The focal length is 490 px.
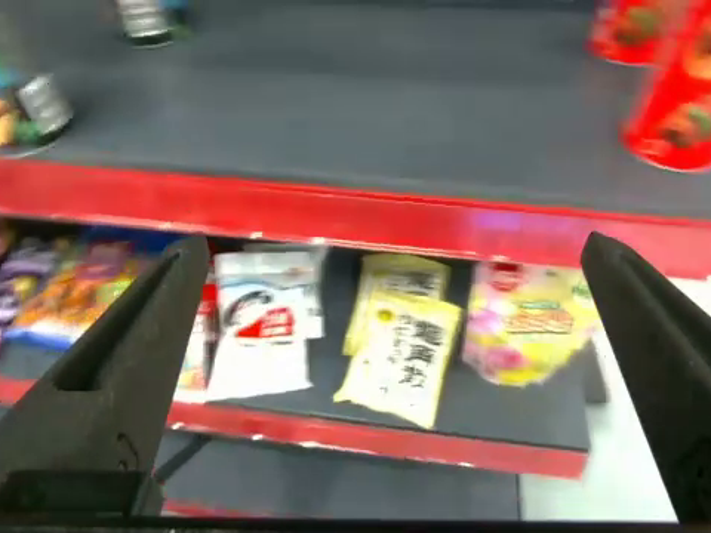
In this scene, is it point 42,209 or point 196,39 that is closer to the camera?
point 42,209

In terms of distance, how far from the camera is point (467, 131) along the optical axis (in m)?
0.36

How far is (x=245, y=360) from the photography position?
69.9cm

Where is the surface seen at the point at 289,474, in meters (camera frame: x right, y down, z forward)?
(-0.139, 0.441, 1.029)

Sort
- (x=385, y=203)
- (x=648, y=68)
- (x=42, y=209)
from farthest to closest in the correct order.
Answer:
1. (x=648, y=68)
2. (x=42, y=209)
3. (x=385, y=203)

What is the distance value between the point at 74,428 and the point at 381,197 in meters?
0.26

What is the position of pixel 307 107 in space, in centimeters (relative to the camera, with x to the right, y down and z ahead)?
(-3.8, -12.7, 38.7)

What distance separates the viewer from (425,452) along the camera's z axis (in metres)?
0.67

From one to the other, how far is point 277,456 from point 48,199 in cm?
83.0

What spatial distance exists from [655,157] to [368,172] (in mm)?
196

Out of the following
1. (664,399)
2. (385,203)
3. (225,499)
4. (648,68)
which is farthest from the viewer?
(225,499)

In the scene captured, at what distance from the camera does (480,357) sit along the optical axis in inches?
26.94

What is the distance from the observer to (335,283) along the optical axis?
0.81 m

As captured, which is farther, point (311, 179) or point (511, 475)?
point (511, 475)

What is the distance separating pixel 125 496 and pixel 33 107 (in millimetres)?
357

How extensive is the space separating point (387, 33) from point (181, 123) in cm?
23.1

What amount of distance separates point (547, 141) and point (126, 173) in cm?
30.0

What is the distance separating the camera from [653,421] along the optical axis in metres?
0.10

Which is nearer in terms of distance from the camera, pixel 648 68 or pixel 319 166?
pixel 319 166

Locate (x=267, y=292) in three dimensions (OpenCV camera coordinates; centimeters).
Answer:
(-13.3, 3.9, 73.8)

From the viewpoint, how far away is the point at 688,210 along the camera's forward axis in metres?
0.30

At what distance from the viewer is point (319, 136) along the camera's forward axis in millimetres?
358

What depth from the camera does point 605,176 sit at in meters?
0.32
